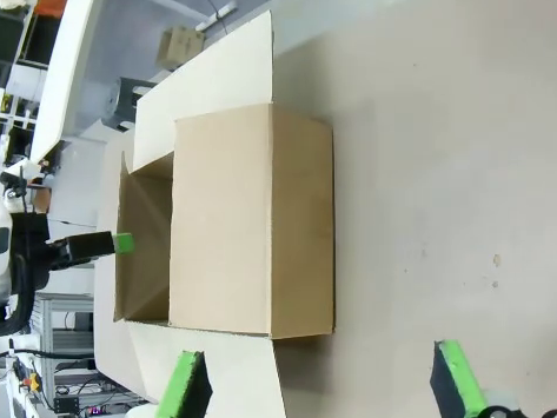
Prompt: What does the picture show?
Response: An open cardboard box lies on a pale surface, with black and green gripper fingers at the bottom, another green-tipped black tool at the left, and a cluttered room behind.

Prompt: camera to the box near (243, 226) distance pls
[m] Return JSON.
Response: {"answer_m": 0.430}

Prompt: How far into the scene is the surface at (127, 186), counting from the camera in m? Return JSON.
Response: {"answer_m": 0.682}

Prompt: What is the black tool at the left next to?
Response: the cardboard box's opening

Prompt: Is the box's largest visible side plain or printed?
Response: plain, no printing

